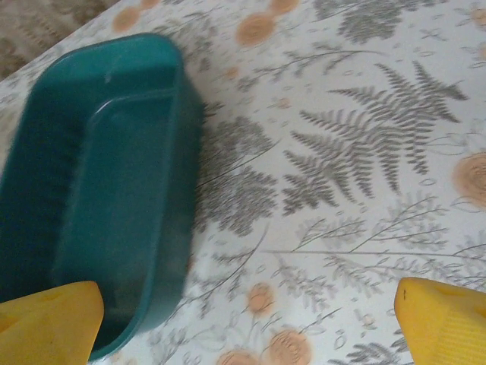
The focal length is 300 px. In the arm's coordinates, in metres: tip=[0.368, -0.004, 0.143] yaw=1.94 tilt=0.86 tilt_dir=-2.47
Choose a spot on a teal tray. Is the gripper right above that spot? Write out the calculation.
Teal tray: at (100, 176)
Spot straight below the gripper: (307, 295)
Offset right in the image ≈ -0.192 m
Offset up in the image ≈ 0.115 m
Image right, in the arm's axes = (cos(yaw), sin(yaw)) = (cos(1.94), sin(1.94)) = (-0.361, 0.933)
Image up, in the arm's axes = (-sin(yaw), cos(yaw)) = (-0.933, -0.361)
Move = offset right × image right + offset up × image up = -0.192 × (-0.361, 0.933) + 0.115 × (-0.933, -0.361) = (-0.038, -0.221) m
Goal = tip + move = (0.368, -0.004) + (-0.038, -0.221) = (0.330, -0.225) m
Distance to move = √((-0.038)² + (-0.221)²) = 0.224 m
Lined up (within 0.02 m)? 0.224 ≥ 0.02, so no
